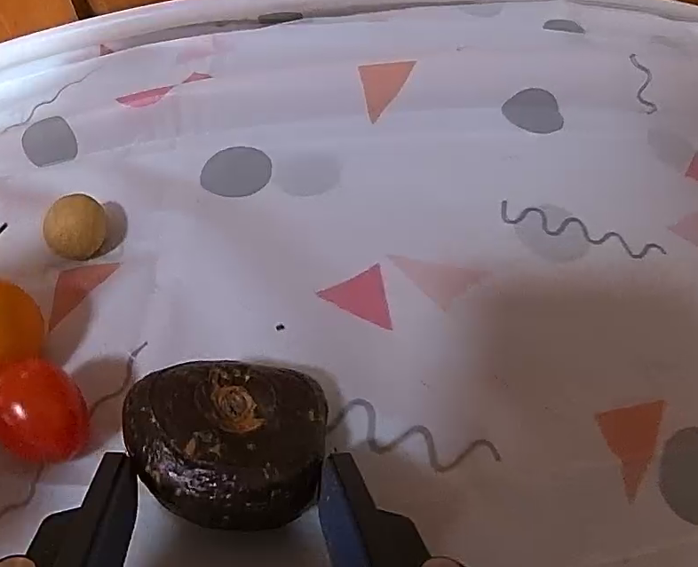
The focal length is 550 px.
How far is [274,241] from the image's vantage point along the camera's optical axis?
0.19 m

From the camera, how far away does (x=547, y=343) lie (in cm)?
15.9

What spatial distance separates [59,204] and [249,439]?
13.2cm

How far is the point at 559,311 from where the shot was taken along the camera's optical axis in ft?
0.55

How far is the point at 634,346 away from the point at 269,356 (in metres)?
0.12

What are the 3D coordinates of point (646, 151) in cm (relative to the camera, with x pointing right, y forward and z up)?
(14.2, 22.5, 6.2)

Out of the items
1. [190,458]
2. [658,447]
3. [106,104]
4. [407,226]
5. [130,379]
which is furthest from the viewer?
[106,104]

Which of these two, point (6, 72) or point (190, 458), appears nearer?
point (190, 458)

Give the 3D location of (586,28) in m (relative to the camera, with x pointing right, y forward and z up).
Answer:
(0.166, 0.312, 0.167)

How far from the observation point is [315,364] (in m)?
0.15

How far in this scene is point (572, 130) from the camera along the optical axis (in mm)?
232

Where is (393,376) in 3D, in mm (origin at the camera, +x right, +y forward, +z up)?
(13, 152, -26)

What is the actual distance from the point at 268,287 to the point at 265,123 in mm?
95

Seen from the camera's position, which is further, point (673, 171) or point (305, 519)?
point (673, 171)

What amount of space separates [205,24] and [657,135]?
0.28 metres

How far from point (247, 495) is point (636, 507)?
0.327ft

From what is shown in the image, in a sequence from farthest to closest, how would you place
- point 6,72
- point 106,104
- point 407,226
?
point 6,72, point 106,104, point 407,226

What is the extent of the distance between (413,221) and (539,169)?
6.6 cm

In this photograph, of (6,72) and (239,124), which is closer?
(239,124)

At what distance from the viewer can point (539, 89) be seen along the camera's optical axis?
23.6cm

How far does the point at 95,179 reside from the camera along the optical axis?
223mm

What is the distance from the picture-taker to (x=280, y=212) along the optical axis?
0.670 feet

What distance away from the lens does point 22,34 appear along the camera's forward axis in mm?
337
